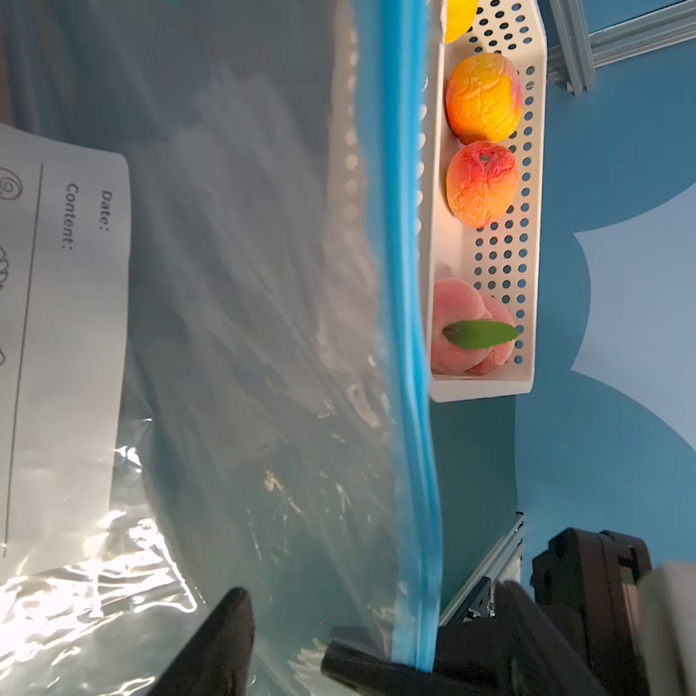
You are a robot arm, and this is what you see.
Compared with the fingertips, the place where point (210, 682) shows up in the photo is lower.
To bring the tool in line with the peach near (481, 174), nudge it right.
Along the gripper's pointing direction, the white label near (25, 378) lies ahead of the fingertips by 5.6 centimetres.
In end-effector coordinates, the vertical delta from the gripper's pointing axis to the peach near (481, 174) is 5.0 centimetres up.
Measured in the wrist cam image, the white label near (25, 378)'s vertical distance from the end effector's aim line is 1.9 centimetres up.
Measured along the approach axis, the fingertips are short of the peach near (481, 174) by 33.9 centimetres.
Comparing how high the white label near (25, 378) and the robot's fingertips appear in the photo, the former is higher.
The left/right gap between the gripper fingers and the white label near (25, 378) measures 11.3 centimetres left.
